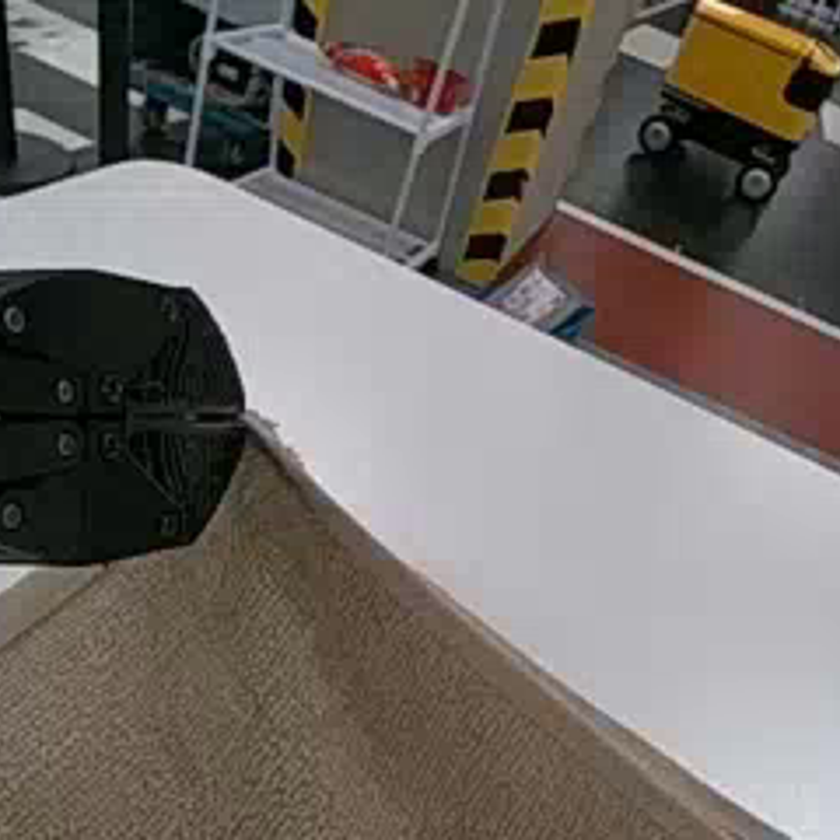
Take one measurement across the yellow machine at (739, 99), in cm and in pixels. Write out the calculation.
True size ~ 70.3 cm
Edge pixels: (672, 67), (807, 132)
Size in pixels = sqrt((807 - 672)**2 + (132 - 67)**2) = 150 px
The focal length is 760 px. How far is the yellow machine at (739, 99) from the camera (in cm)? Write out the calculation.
Distance = focal length * true size / size in pixels = 760 * 70.3 / 150 = 356.2 cm
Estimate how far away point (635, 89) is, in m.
5.018
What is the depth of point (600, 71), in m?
2.283
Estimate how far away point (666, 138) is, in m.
3.752
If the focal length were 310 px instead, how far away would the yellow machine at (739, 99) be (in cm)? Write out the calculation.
Distance = focal length * true size / size in pixels = 310 * 70.3 / 150 = 145.3 cm
